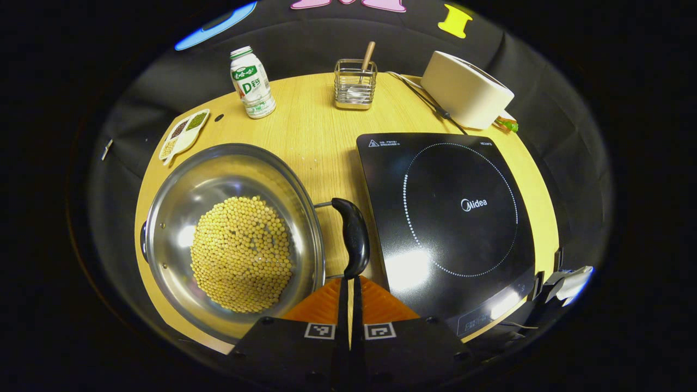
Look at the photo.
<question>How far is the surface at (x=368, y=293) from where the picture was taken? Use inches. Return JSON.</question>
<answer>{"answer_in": 4.2}</answer>
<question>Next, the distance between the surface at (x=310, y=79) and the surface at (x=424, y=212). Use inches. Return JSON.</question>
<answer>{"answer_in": 18.8}</answer>
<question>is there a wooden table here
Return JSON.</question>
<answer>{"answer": true}</answer>
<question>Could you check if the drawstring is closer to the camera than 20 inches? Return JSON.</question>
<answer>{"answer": null}</answer>
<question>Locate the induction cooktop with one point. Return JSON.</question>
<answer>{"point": [452, 218]}</answer>
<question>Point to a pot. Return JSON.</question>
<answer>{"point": [234, 234]}</answer>
